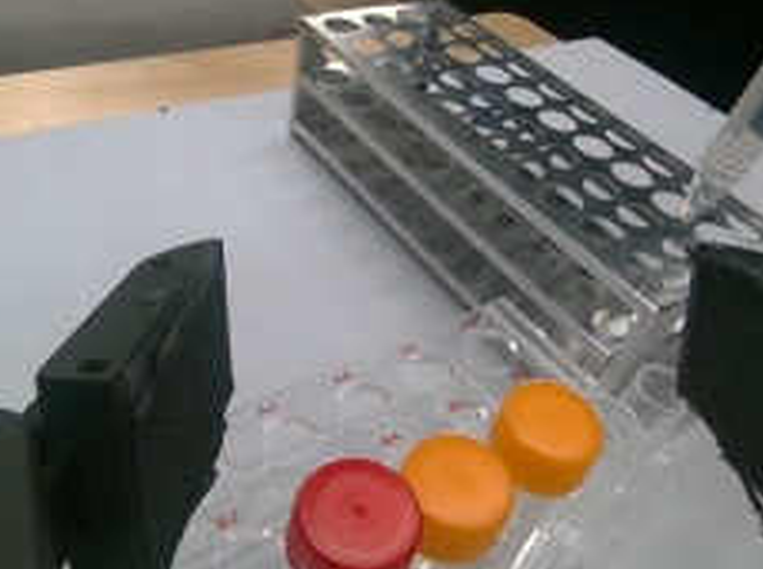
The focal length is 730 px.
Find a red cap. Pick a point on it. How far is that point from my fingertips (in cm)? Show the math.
Where the fingertips would meet: pixel (447, 292), depth ≈ 11.2 cm
Red cap: pixel (354, 520), depth ≈ 11.2 cm
Forward = object depth - fingertip depth = 11.2 - 11.2 = 0.0 cm
Right of the fingertips ≈ -1.4 cm
Down from the fingertips ≈ 3.5 cm
Total distance = √(forward² + right² + down²) = √(0.0² + (-1.4)² + 3.5²) = 3.8 cm
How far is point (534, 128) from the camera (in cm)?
33.4
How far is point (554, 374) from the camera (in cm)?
22.2
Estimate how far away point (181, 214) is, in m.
0.36
